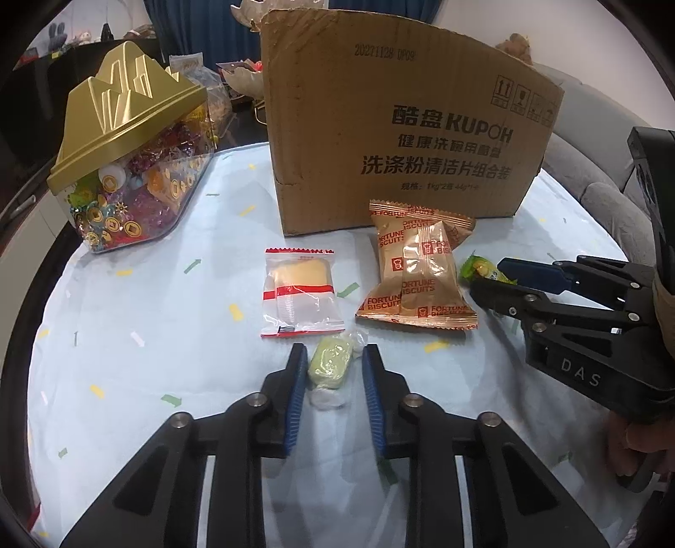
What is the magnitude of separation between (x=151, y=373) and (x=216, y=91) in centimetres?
56.4

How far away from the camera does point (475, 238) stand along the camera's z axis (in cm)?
19.0

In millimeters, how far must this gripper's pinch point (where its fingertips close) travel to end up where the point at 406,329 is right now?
42

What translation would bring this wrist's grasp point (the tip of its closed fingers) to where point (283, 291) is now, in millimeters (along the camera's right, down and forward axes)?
(-27, -32, 8)

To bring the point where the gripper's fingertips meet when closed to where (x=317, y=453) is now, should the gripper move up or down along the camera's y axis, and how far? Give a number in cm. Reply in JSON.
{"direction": "down", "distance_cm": 3.8}

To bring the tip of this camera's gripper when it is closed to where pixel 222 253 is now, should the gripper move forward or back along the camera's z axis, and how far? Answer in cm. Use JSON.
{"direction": "forward", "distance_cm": 4.1}

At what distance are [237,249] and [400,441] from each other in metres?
0.157

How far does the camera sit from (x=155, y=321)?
13.5 cm

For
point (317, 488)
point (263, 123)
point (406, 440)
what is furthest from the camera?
point (263, 123)

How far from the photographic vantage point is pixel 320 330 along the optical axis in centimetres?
13.1

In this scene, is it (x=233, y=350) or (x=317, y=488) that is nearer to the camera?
(x=317, y=488)

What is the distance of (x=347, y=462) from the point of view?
0.094 m

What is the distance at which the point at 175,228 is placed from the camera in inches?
7.52

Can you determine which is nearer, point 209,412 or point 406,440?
point 406,440

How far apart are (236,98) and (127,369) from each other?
0.616m

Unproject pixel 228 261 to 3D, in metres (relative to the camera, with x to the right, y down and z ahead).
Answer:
(-0.072, -0.017, 0.166)

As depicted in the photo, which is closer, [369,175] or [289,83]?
[289,83]

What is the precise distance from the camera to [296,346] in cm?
11.7

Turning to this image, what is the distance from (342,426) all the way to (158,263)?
171 millimetres

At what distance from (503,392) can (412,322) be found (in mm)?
68

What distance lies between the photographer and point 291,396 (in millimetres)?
85

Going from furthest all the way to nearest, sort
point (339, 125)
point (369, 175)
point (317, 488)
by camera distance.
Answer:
point (369, 175), point (339, 125), point (317, 488)

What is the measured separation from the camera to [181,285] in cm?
15.3

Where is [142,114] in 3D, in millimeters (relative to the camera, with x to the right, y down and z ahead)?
(-144, -129, 121)

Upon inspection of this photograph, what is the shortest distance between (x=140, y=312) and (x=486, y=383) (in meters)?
0.215

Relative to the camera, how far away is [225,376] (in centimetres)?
11.7

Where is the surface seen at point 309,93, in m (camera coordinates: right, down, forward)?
(-0.012, -0.097, 0.103)
